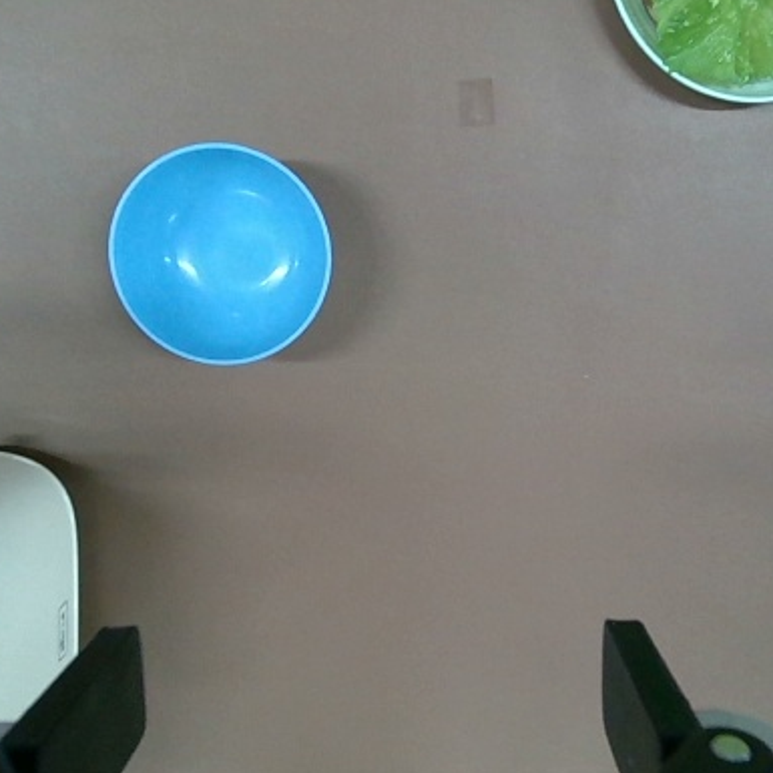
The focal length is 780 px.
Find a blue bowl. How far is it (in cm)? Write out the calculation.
Location: (221, 235)
Edges: (109, 253), (330, 253)
Size in the image = 330 - 109 = 221 px
Actual size ≈ 13.3 cm
Distance from the camera = focal length · actual size / size in the image = 780 · 13.3 / 221 = 46.9 cm
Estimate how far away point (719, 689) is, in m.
0.592
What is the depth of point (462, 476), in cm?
55.6
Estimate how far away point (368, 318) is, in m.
0.534
